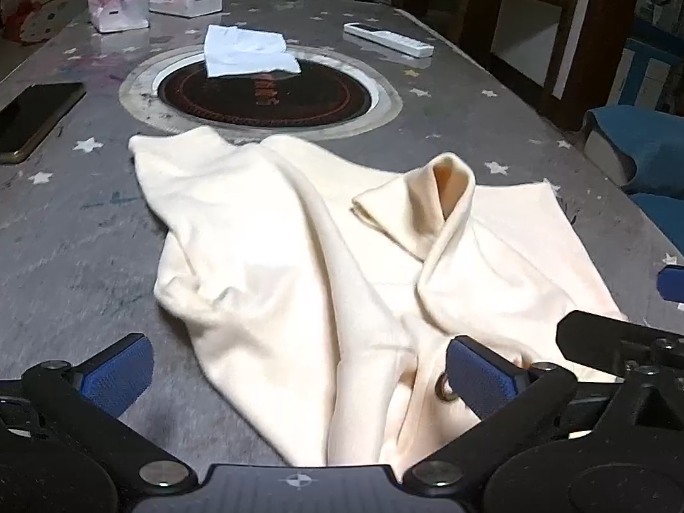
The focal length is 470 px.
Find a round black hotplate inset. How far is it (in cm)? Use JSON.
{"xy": [321, 96], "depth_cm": 49.7}
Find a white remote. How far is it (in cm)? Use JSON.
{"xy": [405, 45], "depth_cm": 66.3}
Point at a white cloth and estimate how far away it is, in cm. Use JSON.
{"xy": [233, 50], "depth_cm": 58.3}
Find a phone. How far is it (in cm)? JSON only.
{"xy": [23, 124], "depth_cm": 37.7}
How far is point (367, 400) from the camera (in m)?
0.161
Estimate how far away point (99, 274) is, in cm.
25.0
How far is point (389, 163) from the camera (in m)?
0.383
